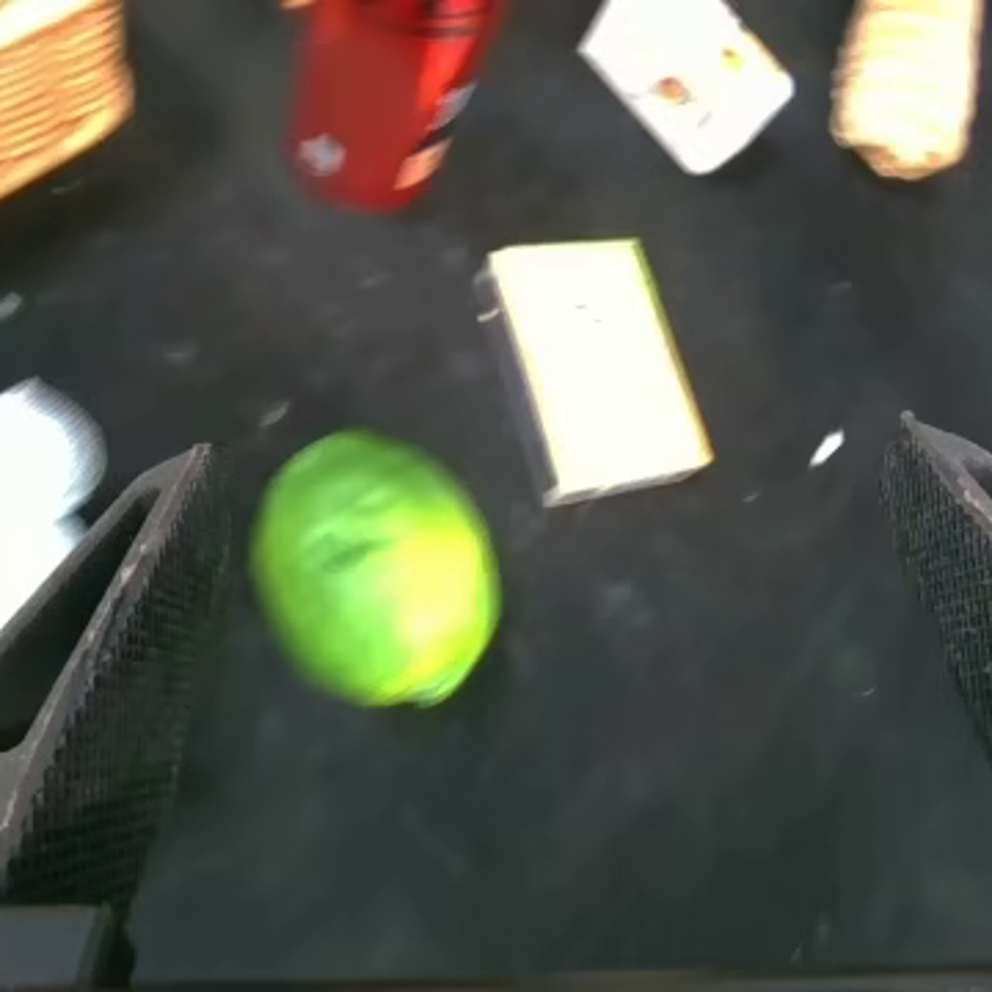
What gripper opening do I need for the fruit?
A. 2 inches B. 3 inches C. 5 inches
B
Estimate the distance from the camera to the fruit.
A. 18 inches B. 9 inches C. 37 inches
B
